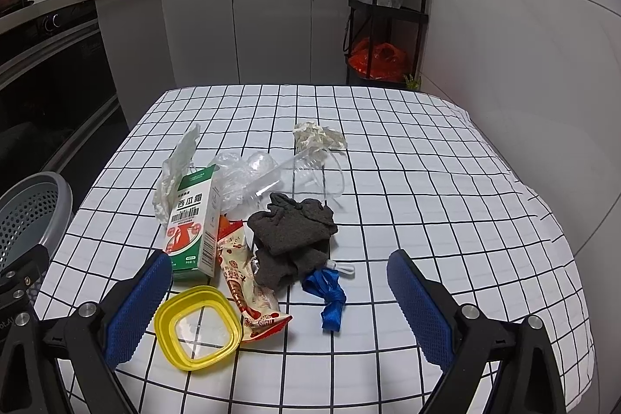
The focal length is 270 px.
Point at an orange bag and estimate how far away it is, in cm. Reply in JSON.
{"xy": [390, 61], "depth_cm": 81.5}
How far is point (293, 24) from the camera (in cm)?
105.4
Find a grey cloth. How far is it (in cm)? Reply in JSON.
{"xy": [291, 234], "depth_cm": 22.5}
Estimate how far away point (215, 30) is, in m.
1.087
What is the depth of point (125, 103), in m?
0.856
